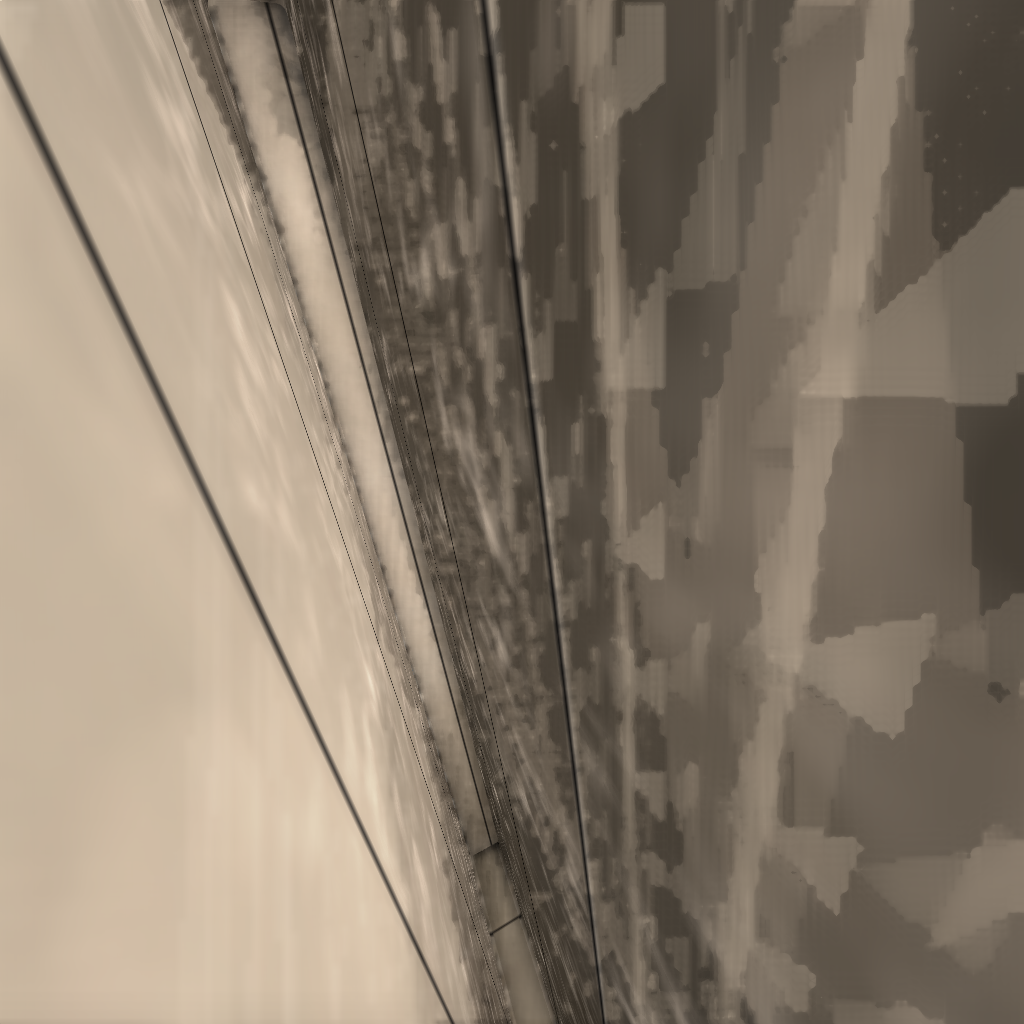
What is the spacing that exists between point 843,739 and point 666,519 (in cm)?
4.5

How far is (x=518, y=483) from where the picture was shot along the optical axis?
0.17 m

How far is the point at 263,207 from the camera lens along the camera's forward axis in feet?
1.71

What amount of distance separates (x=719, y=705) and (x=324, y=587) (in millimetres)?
210

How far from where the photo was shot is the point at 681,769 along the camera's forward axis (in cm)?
10.6

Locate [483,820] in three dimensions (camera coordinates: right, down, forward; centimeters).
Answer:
(-9.1, 98.5, 125.1)

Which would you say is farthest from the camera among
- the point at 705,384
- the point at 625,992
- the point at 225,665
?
the point at 625,992

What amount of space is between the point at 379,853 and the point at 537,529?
17.0 centimetres

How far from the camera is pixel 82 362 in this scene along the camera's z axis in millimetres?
73

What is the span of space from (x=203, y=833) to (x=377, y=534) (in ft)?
2.64

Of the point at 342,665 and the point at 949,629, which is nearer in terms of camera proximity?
the point at 949,629

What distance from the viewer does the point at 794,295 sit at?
0.165 ft

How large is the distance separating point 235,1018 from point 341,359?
2.593ft

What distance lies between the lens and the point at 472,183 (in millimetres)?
132

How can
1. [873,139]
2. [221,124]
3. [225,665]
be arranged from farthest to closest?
[221,124] > [225,665] > [873,139]

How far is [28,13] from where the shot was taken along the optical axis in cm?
8.8

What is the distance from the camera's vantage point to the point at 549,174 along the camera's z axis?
0.09m

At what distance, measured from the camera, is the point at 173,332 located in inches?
4.62

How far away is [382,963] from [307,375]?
0.51m

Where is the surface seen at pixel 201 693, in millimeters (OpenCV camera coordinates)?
(-64, 37, 80)

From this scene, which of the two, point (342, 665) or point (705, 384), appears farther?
point (342, 665)

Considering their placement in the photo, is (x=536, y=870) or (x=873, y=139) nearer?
(x=873, y=139)

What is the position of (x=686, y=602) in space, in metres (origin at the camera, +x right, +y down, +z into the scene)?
(0.038, 0.020, 0.086)
